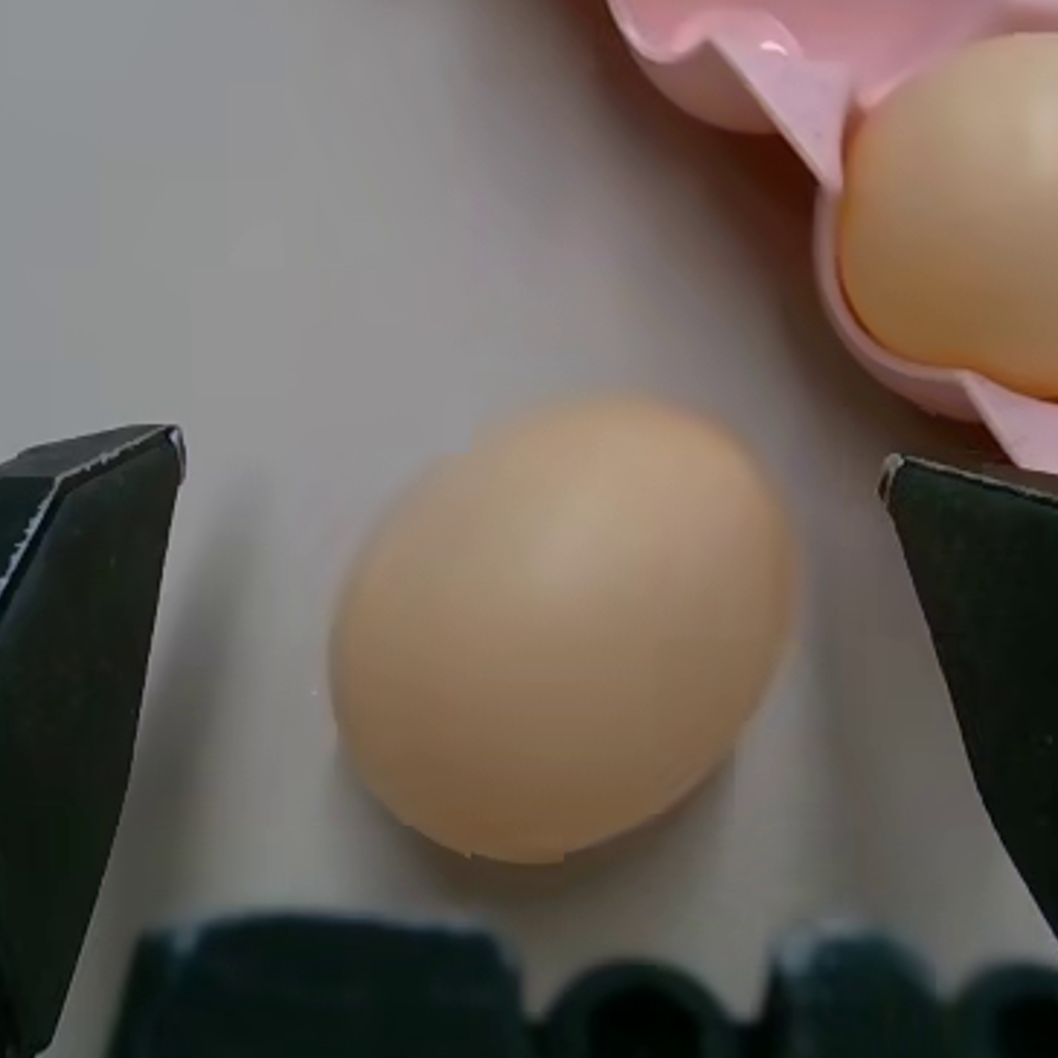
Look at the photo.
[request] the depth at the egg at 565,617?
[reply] 9.3 cm.
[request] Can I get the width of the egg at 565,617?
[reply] 4.4 cm.
